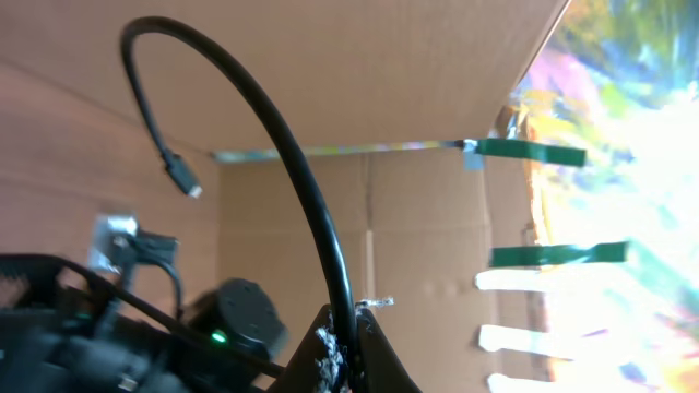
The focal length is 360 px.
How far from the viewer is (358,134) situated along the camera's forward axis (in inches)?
33.65

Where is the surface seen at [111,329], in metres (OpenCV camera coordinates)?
(-0.166, 0.092, 0.245)

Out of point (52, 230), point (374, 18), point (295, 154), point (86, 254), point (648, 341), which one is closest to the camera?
point (295, 154)

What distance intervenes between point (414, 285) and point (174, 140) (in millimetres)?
695

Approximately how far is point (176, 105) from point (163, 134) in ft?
0.580

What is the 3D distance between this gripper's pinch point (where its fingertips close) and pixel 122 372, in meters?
0.233

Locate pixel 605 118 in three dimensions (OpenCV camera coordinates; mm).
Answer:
(643, -198, 885)

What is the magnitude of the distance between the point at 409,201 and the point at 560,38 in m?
0.590

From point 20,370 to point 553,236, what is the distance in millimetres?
960

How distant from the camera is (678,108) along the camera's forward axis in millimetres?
862

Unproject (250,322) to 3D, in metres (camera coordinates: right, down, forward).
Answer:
(-0.076, 0.095, 0.268)

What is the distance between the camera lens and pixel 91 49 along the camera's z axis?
0.480 metres

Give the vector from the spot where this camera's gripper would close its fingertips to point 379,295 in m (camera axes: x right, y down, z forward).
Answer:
(0.076, 0.221, 0.827)

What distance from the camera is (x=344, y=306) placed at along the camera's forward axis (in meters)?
0.083

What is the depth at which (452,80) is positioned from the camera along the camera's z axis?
0.587 meters

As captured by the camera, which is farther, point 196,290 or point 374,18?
point 196,290

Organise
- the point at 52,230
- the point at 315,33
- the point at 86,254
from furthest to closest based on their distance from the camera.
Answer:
the point at 86,254 > the point at 52,230 > the point at 315,33

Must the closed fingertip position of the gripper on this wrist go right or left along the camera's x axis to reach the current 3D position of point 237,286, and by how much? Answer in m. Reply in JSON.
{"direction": "left", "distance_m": 0.090}

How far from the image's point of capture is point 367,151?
98.0 cm

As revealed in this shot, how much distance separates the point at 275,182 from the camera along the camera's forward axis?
101.3 centimetres

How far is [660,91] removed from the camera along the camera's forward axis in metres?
0.873

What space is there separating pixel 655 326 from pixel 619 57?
0.665 metres

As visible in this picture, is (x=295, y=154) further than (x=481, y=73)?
No

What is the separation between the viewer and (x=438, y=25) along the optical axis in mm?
446

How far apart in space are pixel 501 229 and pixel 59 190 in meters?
0.913

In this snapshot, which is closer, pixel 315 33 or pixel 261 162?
pixel 315 33

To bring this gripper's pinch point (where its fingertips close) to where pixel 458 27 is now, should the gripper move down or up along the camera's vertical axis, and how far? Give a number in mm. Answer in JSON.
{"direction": "up", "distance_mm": 250}
